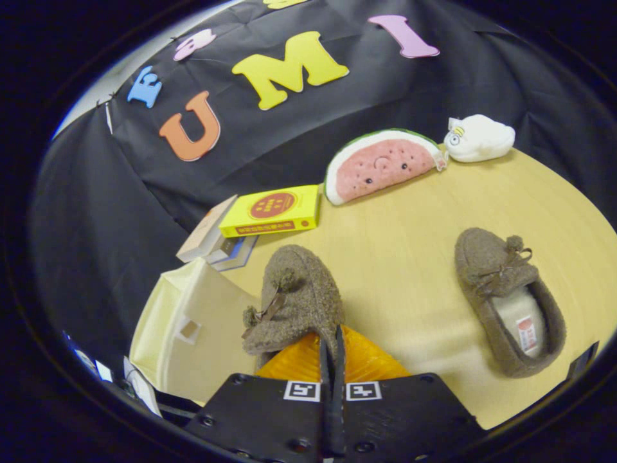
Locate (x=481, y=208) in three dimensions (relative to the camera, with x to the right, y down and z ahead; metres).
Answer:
(0.310, -0.052, 0.277)

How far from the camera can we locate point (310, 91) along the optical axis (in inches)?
22.19

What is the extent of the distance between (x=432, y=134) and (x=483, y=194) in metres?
0.47

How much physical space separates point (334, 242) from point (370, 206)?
134 millimetres

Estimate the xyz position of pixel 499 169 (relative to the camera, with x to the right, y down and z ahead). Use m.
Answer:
(0.431, -0.173, 0.299)

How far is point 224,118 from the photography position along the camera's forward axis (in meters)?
0.65

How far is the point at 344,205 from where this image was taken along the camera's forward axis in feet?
1.71

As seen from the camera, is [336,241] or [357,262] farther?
[336,241]

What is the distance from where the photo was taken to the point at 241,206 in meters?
0.58

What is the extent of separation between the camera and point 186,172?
82.8 centimetres

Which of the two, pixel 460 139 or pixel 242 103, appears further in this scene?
pixel 242 103

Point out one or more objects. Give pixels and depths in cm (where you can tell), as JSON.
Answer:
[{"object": "wooden table", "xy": [399, 256], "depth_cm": 31.6}, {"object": "white plush toy", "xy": [479, 139], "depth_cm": 30.0}, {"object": "brown fuzzy shoe", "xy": [295, 292]}, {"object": "watermelon plush", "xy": [382, 164], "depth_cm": 42.0}, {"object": "cream storage box", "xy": [179, 325], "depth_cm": 20.1}, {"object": "yellow carton", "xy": [272, 211], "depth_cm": 52.0}]

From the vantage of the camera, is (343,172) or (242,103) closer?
(343,172)

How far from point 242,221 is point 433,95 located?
804 mm

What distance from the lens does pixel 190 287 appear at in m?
0.25

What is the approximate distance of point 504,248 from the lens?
15.3 cm

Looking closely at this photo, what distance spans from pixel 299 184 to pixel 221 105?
20.90 inches

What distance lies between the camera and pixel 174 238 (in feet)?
3.08
